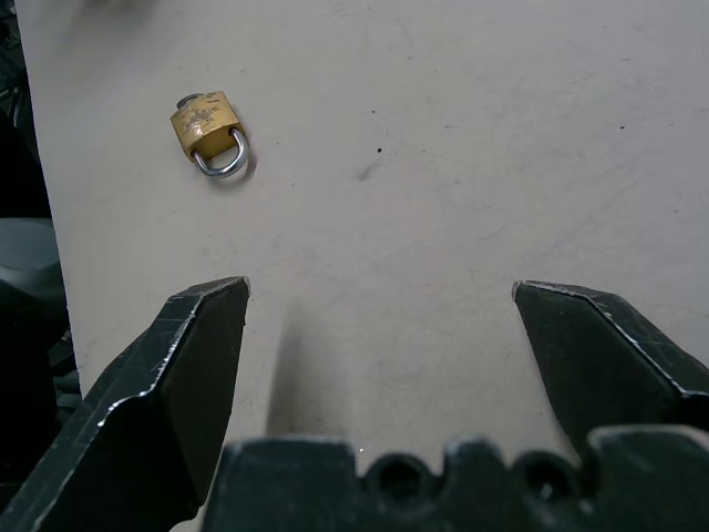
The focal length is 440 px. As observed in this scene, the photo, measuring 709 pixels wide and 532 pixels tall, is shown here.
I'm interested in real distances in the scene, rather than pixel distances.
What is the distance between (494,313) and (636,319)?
0.046 meters

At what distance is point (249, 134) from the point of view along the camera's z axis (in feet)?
0.557

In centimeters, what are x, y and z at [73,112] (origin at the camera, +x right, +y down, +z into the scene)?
(-12.9, -7.1, 20.1)

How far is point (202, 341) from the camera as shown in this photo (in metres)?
0.071

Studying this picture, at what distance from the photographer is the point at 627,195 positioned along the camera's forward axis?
12.5cm

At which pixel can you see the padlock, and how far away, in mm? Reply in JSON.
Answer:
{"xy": [206, 125], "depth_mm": 158}

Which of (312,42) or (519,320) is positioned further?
(312,42)

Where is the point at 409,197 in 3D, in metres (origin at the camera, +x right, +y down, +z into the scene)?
(0.019, -0.021, 0.140)

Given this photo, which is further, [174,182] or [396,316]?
[174,182]

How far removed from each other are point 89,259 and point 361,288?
102 mm

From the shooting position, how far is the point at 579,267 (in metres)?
0.117

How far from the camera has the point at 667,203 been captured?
0.122 meters

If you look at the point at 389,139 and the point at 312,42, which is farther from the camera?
the point at 312,42

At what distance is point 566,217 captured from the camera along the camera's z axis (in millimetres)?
125

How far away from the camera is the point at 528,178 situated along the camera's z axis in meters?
0.134

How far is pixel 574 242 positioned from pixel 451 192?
3.8cm

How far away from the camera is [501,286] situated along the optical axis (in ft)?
0.392

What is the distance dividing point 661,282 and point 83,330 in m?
0.172
